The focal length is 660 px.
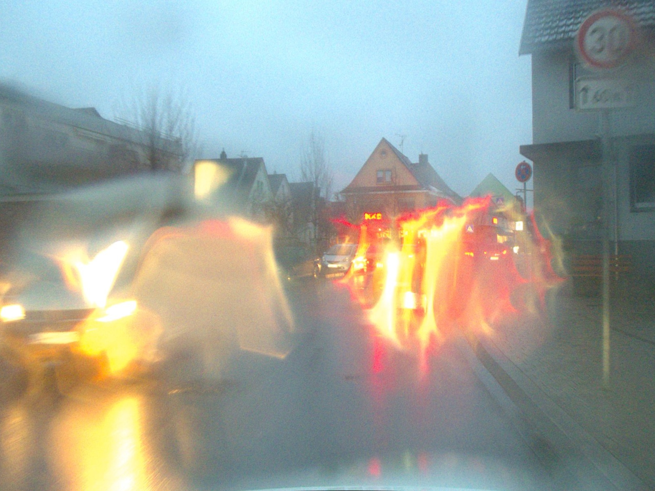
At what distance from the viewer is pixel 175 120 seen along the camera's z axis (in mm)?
18956

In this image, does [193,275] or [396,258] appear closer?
[193,275]

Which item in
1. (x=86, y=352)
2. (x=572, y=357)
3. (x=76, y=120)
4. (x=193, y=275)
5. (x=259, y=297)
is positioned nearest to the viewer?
(x=86, y=352)

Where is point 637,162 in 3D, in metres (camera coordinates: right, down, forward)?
(7.85, -2.00, 16.55)

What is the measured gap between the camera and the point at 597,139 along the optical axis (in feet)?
54.6

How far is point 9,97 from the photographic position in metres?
39.2

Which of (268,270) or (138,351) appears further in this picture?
(268,270)

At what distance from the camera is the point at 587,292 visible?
54.5 feet

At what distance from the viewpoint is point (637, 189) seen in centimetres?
1649

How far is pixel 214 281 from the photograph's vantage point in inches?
432

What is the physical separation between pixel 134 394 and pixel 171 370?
0.50 meters

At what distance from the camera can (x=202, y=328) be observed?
1000 centimetres

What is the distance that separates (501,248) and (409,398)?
127ft

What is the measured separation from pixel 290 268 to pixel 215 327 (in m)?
16.1

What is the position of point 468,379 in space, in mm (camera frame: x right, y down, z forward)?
(1602, 1451, 7470)

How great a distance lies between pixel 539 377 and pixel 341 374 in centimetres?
225

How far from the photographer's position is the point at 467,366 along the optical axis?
8368mm

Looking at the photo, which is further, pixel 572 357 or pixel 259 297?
pixel 259 297

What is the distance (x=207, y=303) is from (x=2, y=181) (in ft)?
109

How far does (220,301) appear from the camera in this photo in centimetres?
1114

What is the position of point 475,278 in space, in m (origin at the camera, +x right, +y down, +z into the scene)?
(6.74, 1.41, 29.84)

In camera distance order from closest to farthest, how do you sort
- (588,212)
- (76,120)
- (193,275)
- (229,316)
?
(193,275), (229,316), (588,212), (76,120)

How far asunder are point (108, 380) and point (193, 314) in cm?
205
